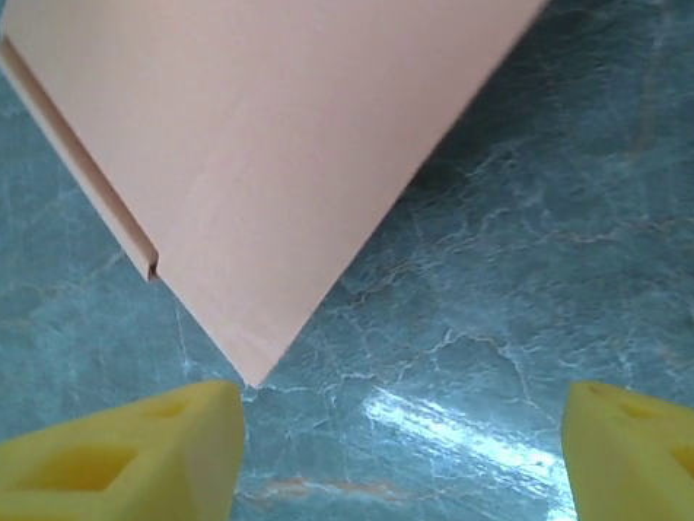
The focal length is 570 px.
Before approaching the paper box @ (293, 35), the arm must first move 2.2 cm to the left and 5.1 cm up.
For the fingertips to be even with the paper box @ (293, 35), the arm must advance 4.7 cm.
